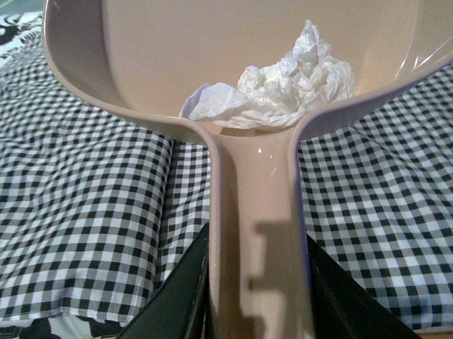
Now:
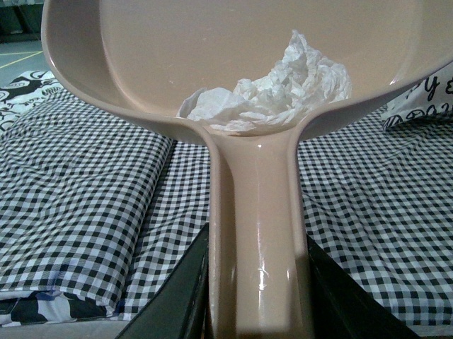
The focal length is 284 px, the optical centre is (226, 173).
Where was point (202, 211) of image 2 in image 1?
hidden
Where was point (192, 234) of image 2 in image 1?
hidden
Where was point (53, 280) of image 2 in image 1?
[58, 301]
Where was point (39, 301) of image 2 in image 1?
[51, 320]
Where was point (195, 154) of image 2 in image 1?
hidden
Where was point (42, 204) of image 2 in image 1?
[32, 189]
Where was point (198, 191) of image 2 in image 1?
hidden
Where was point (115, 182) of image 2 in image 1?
[120, 151]
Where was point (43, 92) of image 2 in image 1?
[22, 40]
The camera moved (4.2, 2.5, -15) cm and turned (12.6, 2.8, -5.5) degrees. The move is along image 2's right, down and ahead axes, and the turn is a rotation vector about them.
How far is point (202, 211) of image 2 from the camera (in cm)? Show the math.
Match in image 1: hidden, so can't triangulate
Depth: about 61.1 cm
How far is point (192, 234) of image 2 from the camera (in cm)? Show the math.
Match in image 1: hidden, so can't triangulate
Depth: about 56.0 cm
